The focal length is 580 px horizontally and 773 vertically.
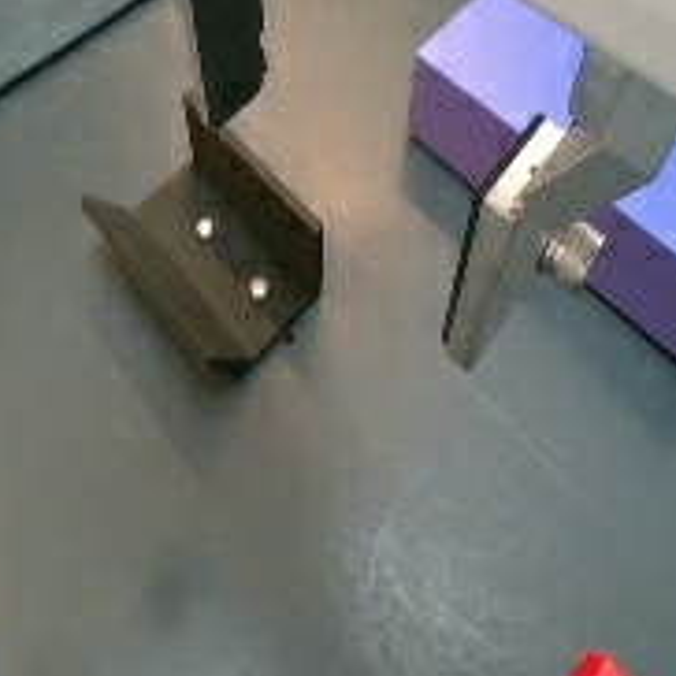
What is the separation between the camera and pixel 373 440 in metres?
0.319

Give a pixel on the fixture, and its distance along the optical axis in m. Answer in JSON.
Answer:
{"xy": [221, 254], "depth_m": 0.357}

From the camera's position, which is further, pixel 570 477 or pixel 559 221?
pixel 570 477

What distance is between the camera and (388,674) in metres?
0.271

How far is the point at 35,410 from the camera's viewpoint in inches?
12.44

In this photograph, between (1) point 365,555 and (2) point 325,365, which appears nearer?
(1) point 365,555

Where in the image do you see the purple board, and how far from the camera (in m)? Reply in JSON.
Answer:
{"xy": [495, 87], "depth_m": 0.361}

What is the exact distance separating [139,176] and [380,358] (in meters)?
0.193

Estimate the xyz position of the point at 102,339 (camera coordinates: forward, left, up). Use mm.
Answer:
(336, 140, -1)

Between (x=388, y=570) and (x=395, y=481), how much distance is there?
1.41 inches

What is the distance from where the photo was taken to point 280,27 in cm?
46.3

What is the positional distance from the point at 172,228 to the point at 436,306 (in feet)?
0.557

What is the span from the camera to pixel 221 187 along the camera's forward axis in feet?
1.227

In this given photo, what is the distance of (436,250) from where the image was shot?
0.375 metres

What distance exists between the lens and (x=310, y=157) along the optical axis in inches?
15.93

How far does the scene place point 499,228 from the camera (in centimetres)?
10.8

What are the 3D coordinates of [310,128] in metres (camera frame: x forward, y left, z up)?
(0.416, 0.020, 0.114)
